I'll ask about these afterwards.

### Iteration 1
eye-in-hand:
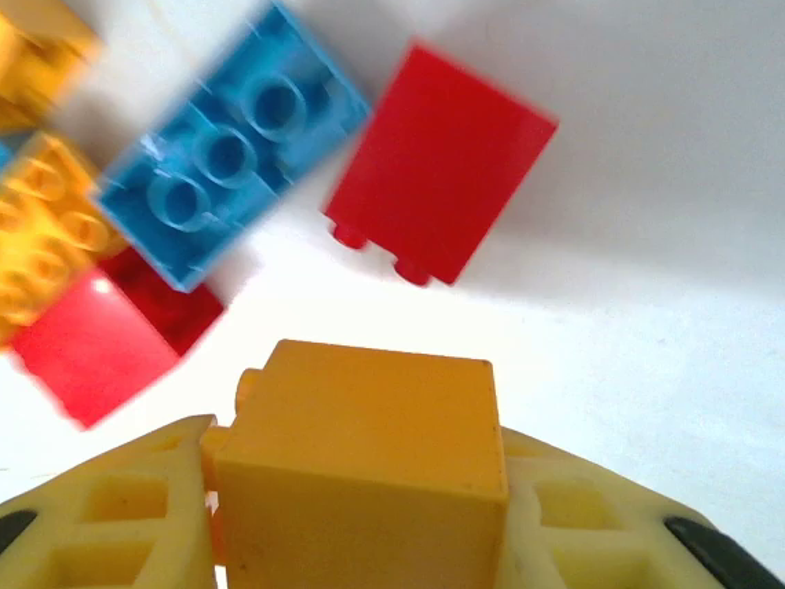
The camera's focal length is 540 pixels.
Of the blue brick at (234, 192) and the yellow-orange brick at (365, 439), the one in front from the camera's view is the yellow-orange brick.

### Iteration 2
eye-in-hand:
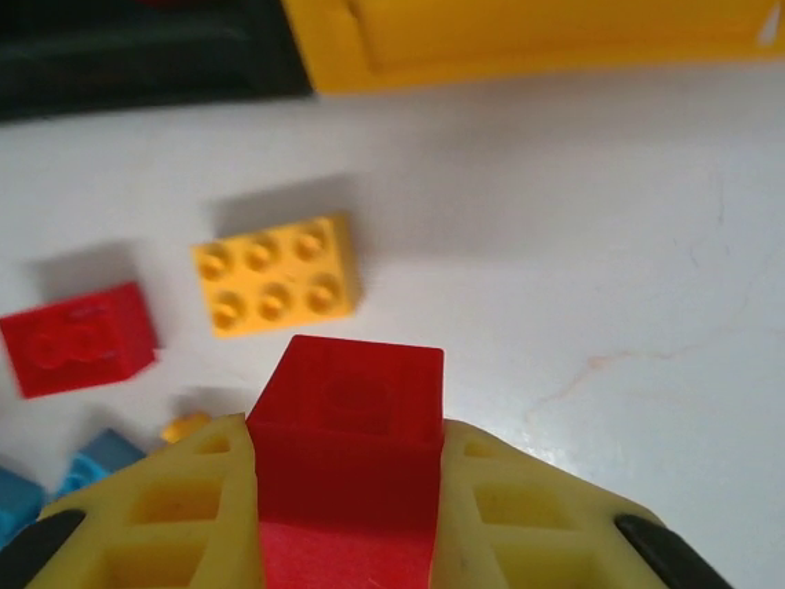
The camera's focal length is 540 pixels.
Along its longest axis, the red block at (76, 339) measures five centimetres.
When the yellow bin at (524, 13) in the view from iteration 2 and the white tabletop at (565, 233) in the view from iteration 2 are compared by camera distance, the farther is the white tabletop.

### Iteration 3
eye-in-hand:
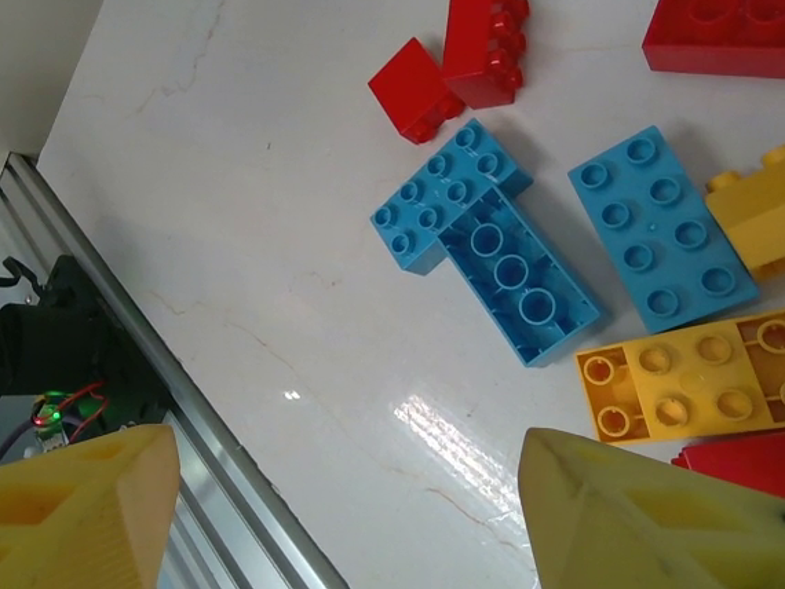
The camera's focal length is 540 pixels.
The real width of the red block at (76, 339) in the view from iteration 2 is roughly three centimetres.
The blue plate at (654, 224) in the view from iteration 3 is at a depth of seventeen centimetres.
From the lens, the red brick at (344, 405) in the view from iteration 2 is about nine centimetres away.
